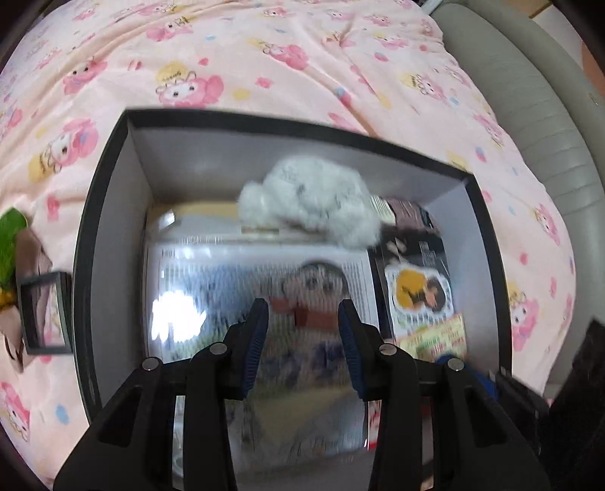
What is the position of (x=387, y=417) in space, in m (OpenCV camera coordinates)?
(0.023, 0.046, 0.047)

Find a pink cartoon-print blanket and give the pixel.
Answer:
(234, 68)

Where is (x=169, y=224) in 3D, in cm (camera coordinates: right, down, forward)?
(-9.1, -1.6, 14.3)

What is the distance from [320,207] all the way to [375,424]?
0.544 feet

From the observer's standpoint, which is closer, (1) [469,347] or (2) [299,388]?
(2) [299,388]

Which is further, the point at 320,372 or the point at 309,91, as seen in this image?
the point at 309,91

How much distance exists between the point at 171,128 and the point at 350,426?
0.734 feet

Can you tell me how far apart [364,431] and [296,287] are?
0.123 metres

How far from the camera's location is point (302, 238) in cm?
16.7

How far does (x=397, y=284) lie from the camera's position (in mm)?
180

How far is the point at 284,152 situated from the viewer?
138mm

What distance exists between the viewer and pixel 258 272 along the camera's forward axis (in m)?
0.150

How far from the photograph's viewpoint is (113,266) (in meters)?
0.091

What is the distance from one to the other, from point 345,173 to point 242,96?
158mm

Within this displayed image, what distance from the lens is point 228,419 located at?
107 millimetres

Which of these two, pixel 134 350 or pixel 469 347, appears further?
pixel 469 347

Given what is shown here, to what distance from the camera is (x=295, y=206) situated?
0.149m

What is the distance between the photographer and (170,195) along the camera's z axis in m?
0.152
